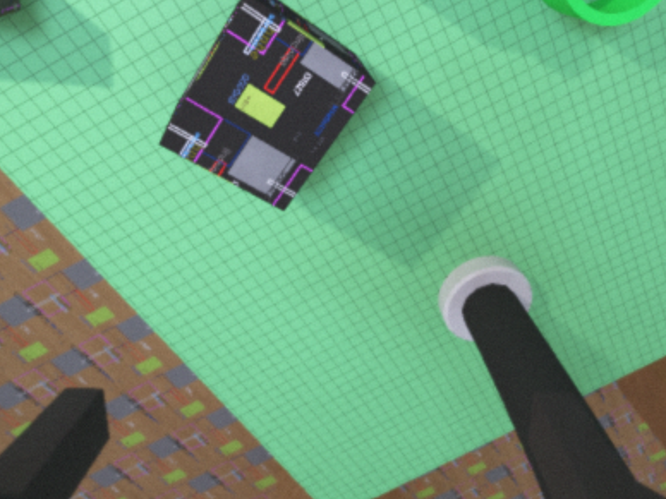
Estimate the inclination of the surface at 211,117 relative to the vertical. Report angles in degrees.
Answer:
~90°
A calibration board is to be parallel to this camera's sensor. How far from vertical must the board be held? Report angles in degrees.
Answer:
~58°
